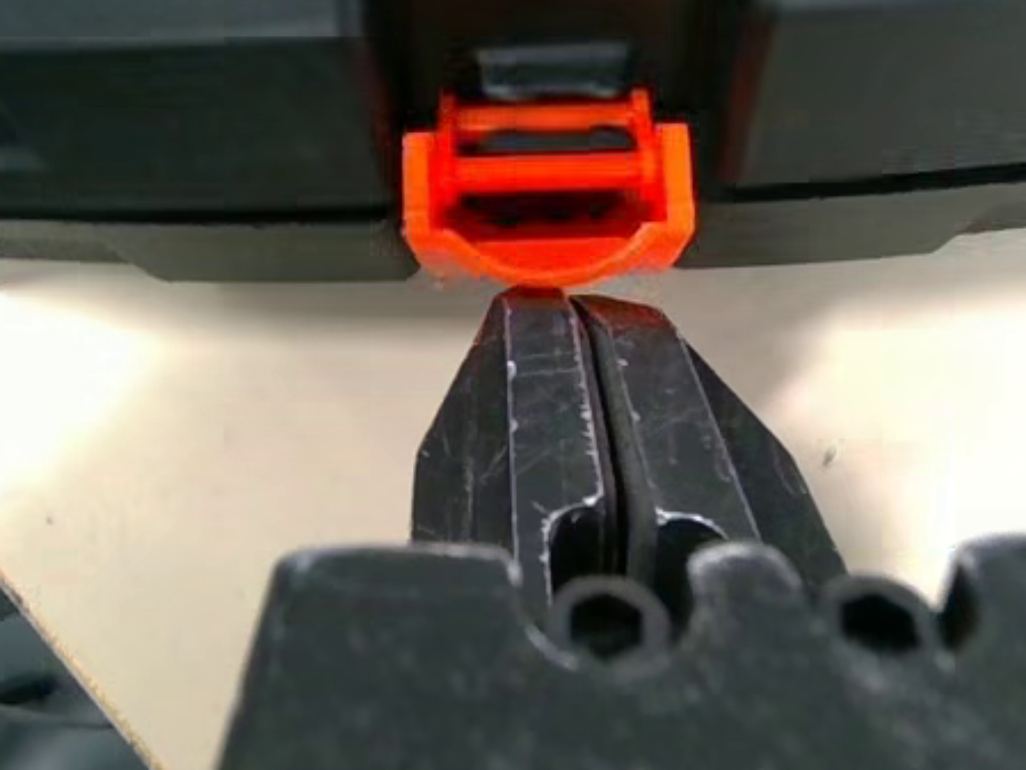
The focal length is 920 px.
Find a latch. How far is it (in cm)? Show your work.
Pixel: (549, 190)
Endpoints: (404, 196), (694, 186)
Size in the image = √((694 − 404)² + (196 − 186)²) = 290 px
Real size ≈ 2.7 cm
Depth = focal length × real size / size in the image = 920 × 2.7 / 290 = 8.6 cm
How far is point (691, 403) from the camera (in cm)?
7.4
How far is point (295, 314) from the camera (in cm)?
13.5
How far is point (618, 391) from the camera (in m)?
0.076
